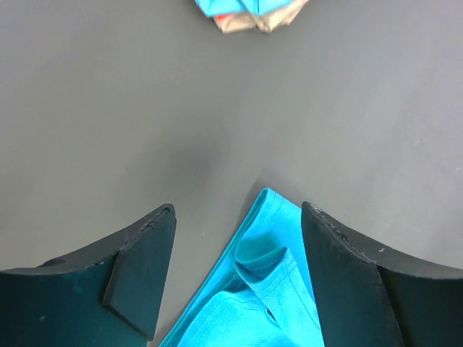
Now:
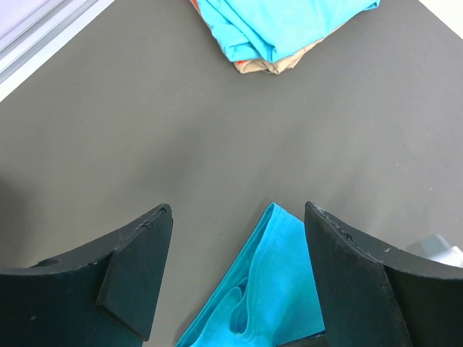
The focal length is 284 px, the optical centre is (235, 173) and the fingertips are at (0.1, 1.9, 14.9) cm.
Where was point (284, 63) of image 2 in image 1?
[277, 17]
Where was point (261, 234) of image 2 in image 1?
[252, 222]
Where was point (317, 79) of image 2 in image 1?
[319, 37]
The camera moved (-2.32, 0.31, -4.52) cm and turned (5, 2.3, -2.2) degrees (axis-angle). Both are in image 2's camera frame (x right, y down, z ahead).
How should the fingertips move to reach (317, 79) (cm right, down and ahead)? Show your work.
Match in image 1: (319, 37)
Lens distortion: small
With the camera's turn undone = (319, 37) rotated by (-5, -2.3, 2.2) degrees = (308, 71)
Disparity in x = 308 - 317 = -9 px, too small to triangulate
Estimated depth ≈ 35.5 cm
Right of the camera ≈ 10.3 cm
Down from the camera ≈ -11.9 cm
Offset = (right, down, depth) - fingertips = (10.3, -11.9, 35.5) - (0.1, 1.9, 14.9) = (10.2, -13.8, 20.6) cm
Would the fingertips close on that exact spot? no
